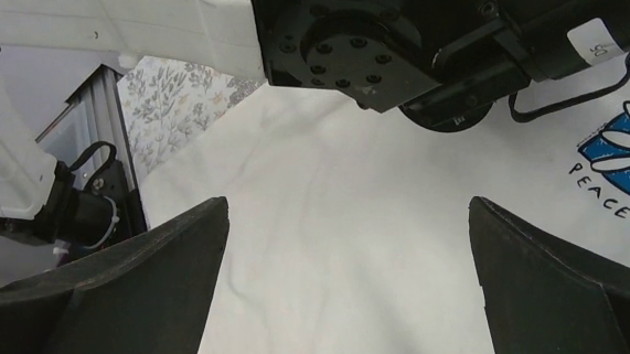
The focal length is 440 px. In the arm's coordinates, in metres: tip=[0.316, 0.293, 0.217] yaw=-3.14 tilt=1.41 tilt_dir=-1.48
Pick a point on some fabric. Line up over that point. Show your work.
Fabric: at (346, 308)
Where the gripper would land: (480, 303)
Offset right in the picture ≈ -0.106 m
Offset up in the picture ≈ 0.005 m
Picture right, in the arm's axes = (cos(yaw), sin(yaw)) = (cos(-3.14), sin(-3.14)) = (-1.000, -0.002)
Picture up, in the arm's axes = (-sin(yaw), cos(yaw)) = (0.002, -1.000)
Move = offset right × picture right + offset up × picture up = -0.106 × (-1.000, -0.002) + 0.005 × (0.002, -1.000) = (0.106, -0.005) m
Target = tip + move = (0.316, 0.293) + (0.106, -0.005) = (0.422, 0.288) m
Length of the move = √(0.106² + (-0.005)²) = 0.106 m
Lined up before moving (within 0.02 m)? 0.106 ≥ 0.02, so no
